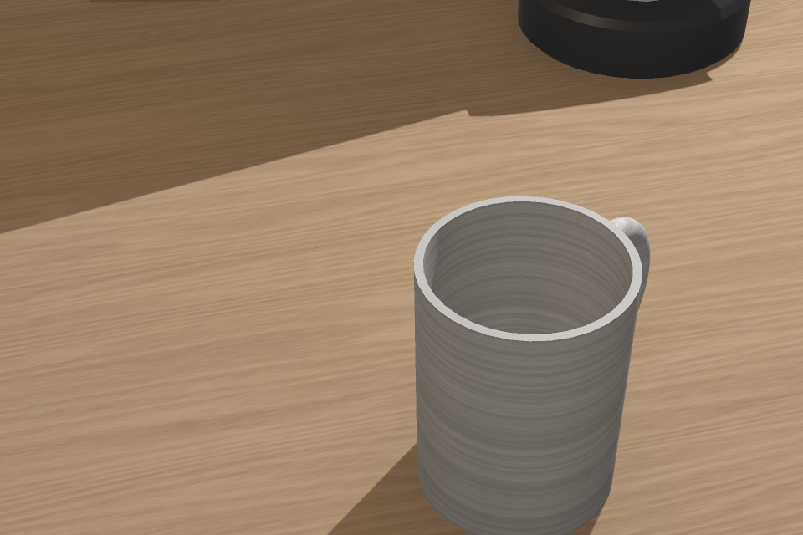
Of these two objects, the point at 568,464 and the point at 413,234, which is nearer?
the point at 568,464

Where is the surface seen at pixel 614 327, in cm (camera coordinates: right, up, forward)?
(6.5, -1.8, 35.6)

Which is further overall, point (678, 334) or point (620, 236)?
point (678, 334)

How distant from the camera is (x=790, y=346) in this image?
1.587 feet

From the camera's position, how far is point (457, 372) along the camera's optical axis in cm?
36.6

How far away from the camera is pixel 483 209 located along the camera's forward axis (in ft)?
1.31

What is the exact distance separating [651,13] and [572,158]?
0.346ft

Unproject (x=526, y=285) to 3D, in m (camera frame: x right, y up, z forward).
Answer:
(0.045, -0.007, 0.424)

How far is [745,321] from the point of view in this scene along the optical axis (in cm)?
49.6

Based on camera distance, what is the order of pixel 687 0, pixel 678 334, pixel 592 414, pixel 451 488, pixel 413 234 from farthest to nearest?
pixel 687 0, pixel 413 234, pixel 678 334, pixel 451 488, pixel 592 414

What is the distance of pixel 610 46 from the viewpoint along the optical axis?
637 mm

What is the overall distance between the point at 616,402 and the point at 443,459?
6.2 cm

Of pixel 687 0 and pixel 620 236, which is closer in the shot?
pixel 620 236

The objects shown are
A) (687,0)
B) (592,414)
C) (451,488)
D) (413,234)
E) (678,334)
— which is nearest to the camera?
(592,414)

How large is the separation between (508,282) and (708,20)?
0.928ft

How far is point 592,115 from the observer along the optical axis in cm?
62.2

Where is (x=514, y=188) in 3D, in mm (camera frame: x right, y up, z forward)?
(56, 39, 573)

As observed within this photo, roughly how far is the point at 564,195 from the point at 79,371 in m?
0.24

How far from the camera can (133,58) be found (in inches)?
26.72

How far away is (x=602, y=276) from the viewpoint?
1.315 feet

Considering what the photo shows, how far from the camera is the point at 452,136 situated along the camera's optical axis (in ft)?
2.00

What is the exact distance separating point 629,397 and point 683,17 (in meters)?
0.26

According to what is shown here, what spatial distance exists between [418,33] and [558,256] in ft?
1.04
